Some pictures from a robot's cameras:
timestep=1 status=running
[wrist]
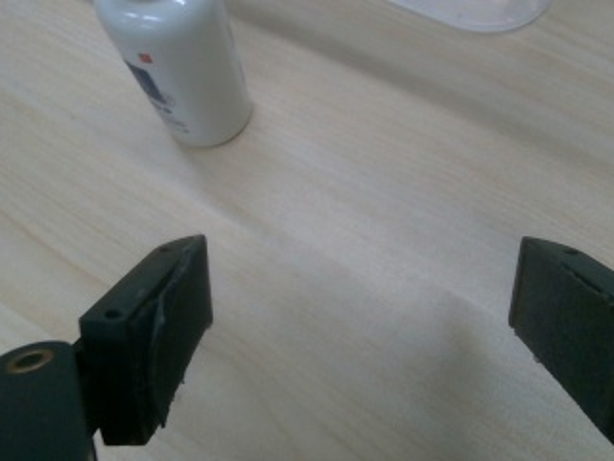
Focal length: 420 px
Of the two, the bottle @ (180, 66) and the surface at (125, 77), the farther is the surface at (125, 77).
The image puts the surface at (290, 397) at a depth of 4 in.
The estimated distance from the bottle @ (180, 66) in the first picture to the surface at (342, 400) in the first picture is 4 in.
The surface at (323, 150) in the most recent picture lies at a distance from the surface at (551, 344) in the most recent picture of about 4 in.
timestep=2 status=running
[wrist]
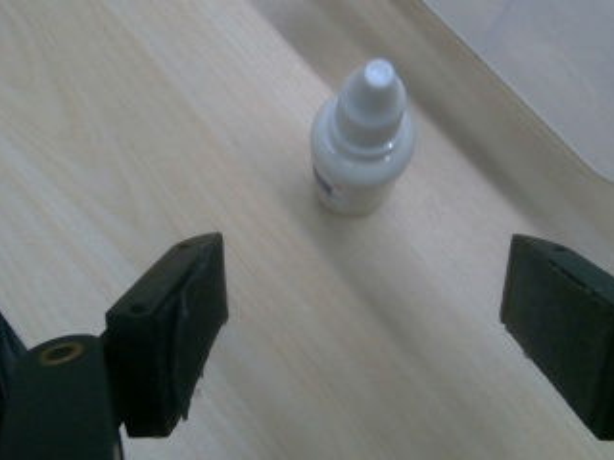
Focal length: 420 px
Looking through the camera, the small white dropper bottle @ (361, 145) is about 4 in away.
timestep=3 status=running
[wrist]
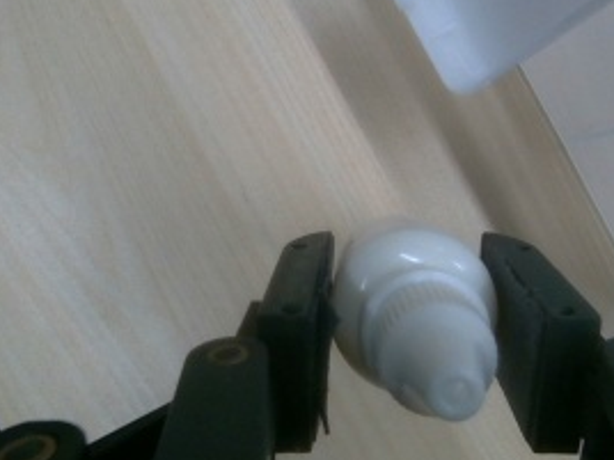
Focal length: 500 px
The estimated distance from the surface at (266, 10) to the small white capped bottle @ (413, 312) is 5 in.
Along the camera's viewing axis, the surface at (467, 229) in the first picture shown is 5 in out.
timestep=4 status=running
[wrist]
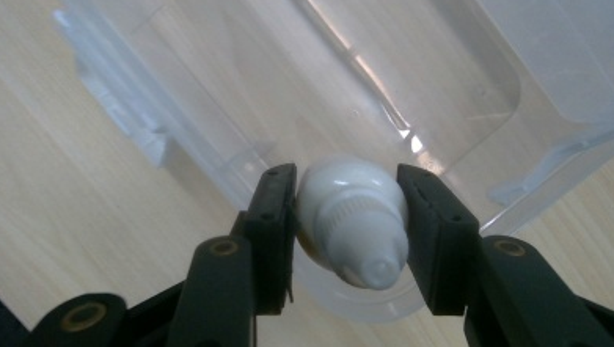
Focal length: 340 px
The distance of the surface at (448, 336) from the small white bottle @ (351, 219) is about 9 in.
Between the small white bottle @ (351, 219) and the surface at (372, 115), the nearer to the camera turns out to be the small white bottle @ (351, 219).
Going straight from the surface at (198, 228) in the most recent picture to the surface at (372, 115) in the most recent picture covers 6 in.
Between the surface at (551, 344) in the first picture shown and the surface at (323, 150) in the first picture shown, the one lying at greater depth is the surface at (323, 150) in the first picture shown.
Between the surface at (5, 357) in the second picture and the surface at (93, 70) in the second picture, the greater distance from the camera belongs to the surface at (5, 357) in the second picture.
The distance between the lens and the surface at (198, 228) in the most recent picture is 10 in.
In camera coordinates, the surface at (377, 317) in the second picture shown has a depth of 6 in.
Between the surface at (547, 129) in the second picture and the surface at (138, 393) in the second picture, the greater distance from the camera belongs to the surface at (547, 129) in the second picture.
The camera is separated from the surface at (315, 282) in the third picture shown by 3 in.
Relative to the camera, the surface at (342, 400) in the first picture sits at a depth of 4 in.
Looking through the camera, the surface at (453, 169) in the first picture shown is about 5 in away.
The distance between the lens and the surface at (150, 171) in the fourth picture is 10 in.
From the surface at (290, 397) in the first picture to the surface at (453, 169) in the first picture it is 3 in.
